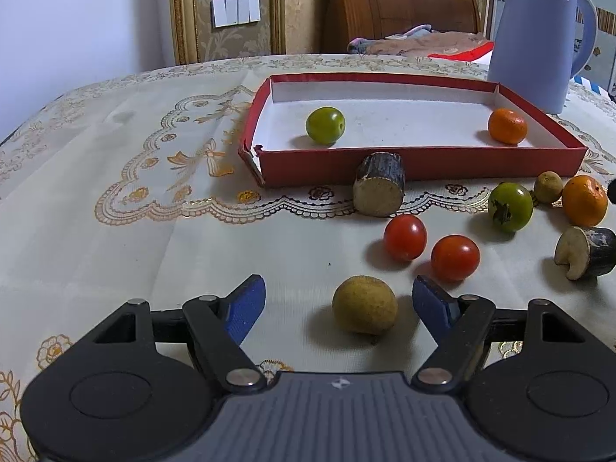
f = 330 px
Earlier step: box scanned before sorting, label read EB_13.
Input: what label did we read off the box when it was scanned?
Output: The box label read EB_13.
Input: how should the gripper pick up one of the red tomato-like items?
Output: Close slowly with light force around its middle so the skin doesn't split.
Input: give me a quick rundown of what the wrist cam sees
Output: A black gripper with blue fingertips is open around a small round tan item on a table with a white and gold patterned cloth. Beyond it are red, green and orange round produce, a couple of dark-skinned cut chunks, and a shallow red box with a white inside. A bluish-purple pitcher stands at the back right.
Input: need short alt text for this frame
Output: Gripper sorting small produce on a tablecloth
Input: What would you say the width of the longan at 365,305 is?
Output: 3.0 centimeters
